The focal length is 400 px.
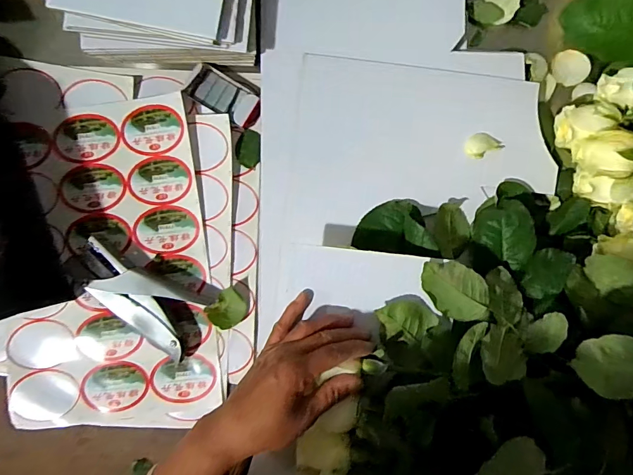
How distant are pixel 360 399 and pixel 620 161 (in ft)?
1.045

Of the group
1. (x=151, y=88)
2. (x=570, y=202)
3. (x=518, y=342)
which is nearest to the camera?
(x=518, y=342)

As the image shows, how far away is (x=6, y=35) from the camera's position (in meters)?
0.434

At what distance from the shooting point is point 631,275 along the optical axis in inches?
14.76

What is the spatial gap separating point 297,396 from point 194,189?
0.244 m

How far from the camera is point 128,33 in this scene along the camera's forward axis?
0.385 m

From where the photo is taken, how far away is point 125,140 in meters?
0.438

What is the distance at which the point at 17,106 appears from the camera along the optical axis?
18.80 inches

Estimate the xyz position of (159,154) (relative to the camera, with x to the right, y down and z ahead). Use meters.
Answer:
(-0.168, -0.089, 0.439)

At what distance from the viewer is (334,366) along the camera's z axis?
33.2 cm

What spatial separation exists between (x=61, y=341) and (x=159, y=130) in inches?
10.17

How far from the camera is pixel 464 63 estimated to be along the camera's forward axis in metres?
0.426

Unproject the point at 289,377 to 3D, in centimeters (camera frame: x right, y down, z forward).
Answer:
(-2.1, 10.9, 31.5)

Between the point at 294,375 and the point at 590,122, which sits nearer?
the point at 294,375

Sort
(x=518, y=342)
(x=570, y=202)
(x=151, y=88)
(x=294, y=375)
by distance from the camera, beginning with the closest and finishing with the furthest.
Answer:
(x=294, y=375) < (x=518, y=342) < (x=570, y=202) < (x=151, y=88)

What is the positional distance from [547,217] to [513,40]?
20.1 cm

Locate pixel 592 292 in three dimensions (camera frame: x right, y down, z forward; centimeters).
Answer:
(26.6, 5.4, 38.3)

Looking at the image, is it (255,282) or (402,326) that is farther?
(255,282)

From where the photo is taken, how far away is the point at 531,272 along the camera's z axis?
0.395 m

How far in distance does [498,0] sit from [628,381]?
390 millimetres

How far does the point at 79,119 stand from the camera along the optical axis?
1.445ft

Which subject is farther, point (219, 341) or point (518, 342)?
point (219, 341)

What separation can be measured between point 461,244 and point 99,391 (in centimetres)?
41.7
